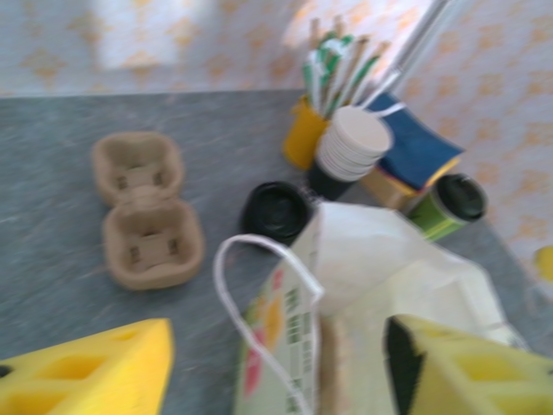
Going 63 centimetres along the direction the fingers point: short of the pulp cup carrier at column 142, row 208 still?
No.

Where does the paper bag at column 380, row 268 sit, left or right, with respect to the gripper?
right

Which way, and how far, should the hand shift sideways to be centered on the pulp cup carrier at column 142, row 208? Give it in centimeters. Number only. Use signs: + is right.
-16.1

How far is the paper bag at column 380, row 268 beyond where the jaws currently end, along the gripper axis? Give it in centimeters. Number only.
18.8

